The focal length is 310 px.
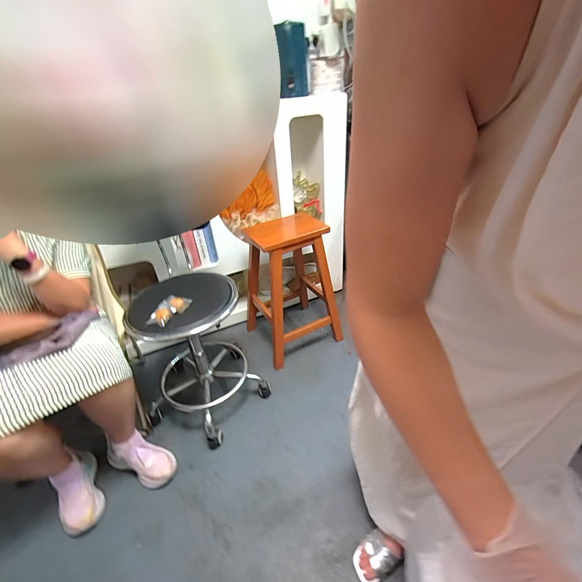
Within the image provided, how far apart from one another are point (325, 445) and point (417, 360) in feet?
3.309

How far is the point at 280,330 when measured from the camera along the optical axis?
1.356m

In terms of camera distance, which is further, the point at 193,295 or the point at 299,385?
the point at 299,385

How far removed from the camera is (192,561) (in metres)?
0.877

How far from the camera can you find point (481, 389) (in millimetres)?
428

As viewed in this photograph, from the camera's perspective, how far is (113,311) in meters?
1.249

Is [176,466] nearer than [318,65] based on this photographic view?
Yes

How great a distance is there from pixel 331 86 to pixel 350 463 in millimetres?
1507

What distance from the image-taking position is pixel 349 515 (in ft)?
3.065

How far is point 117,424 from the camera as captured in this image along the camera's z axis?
99.1cm

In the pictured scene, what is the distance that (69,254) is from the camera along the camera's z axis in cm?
106.9

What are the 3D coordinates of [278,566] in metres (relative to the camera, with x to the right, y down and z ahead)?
(-0.034, 0.754, 0.848)

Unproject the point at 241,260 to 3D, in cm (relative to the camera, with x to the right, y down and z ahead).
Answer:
(-25.1, -15.5, 157.3)

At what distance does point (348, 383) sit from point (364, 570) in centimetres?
65.9

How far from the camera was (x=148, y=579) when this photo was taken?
859 mm

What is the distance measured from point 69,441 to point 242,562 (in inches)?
30.09

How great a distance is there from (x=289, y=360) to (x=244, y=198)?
82.9 cm

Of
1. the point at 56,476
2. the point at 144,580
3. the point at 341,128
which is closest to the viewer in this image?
the point at 144,580

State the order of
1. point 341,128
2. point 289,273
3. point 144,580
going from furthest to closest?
point 289,273, point 341,128, point 144,580

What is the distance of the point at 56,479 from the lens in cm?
95.3

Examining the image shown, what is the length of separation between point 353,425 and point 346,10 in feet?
5.423

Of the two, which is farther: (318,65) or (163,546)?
(318,65)

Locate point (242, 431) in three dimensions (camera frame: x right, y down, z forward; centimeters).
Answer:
(-18.5, 53.8, 119.0)
